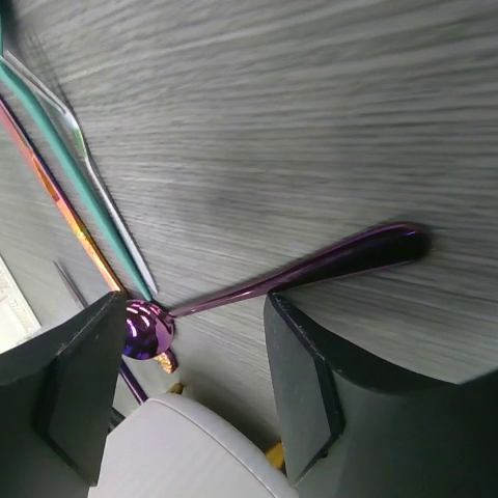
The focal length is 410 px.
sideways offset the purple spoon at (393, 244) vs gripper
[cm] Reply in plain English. Lining my fingers up with the purple spoon at (393, 244) takes a sideways move of 5.1 cm right.
